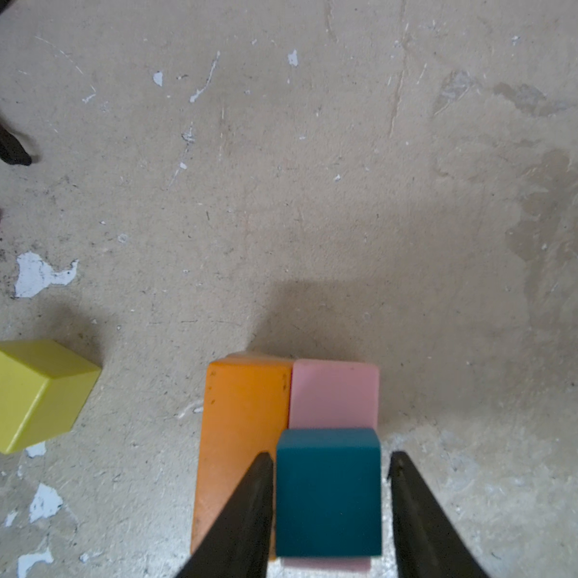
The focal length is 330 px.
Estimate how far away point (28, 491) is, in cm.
14.6
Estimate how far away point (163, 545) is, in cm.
14.4
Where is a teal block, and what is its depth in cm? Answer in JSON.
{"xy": [329, 502], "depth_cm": 9.2}
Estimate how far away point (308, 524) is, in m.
0.09
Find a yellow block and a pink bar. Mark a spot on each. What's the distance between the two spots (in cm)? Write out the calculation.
Yellow block: pixel (24, 390), depth: about 12.2 cm
Pink bar: pixel (336, 388), depth: about 11.0 cm
Offset in the image plane: about 11.7 cm
Depth offset = 12.2 - 11.0 = 1.2 cm
Distance = sqrt(offset in the image plane^2 + depth offset^2) = sqrt(11.7^2 + 1.2^2) = 11.8 cm
